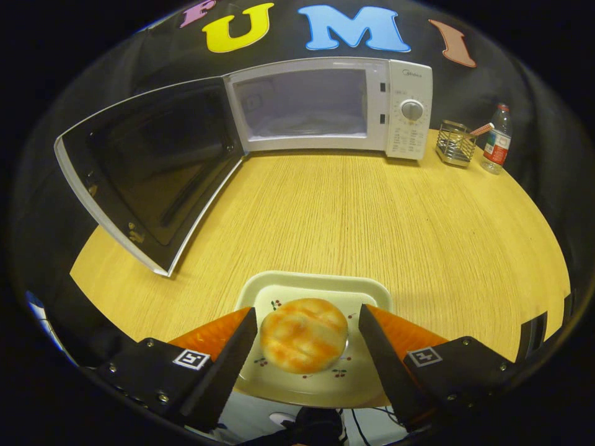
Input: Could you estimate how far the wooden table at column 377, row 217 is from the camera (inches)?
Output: 10.3 in
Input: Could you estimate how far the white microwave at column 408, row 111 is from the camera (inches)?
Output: 10.1 in
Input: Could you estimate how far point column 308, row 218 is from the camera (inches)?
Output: 10.9 in
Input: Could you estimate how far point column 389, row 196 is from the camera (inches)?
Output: 11.3 in
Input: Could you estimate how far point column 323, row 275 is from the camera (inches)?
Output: 7.7 in
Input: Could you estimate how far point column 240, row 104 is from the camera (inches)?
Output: 13.9 in
